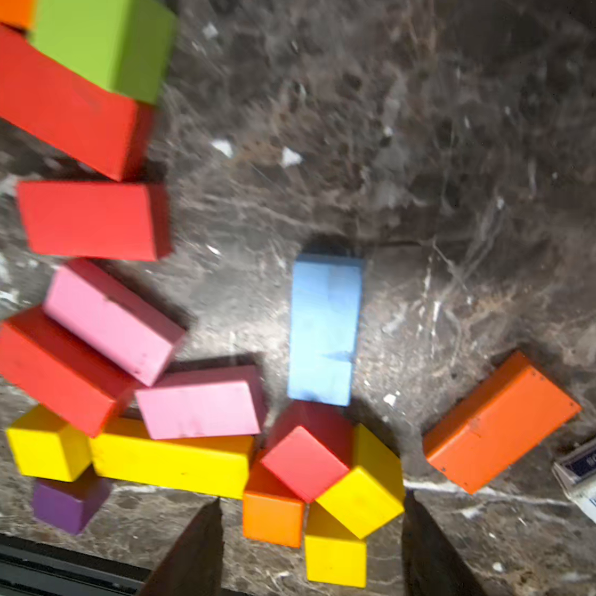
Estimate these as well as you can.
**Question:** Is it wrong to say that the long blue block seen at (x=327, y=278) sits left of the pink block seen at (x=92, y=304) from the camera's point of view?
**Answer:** Yes

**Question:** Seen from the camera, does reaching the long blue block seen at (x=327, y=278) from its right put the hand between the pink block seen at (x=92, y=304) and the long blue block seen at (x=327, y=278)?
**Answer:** No

